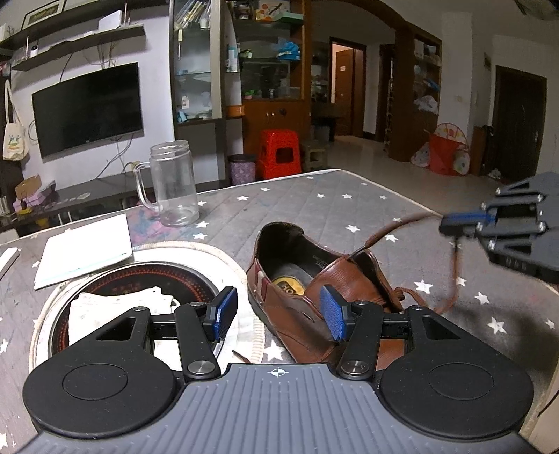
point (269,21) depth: 74.6in
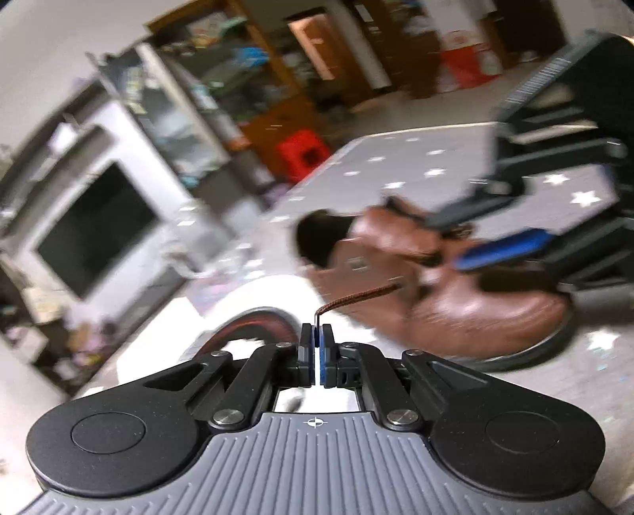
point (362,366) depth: 3.6in
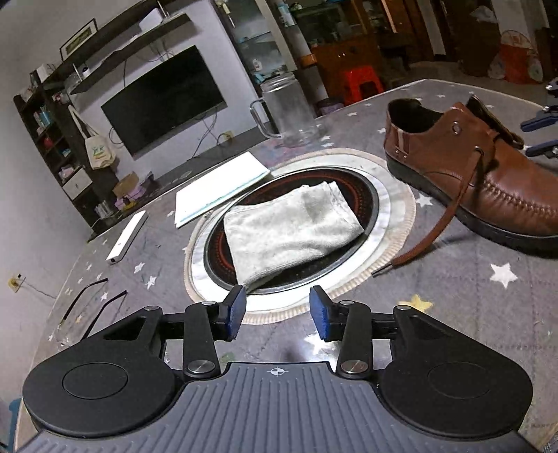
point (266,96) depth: 17.2in
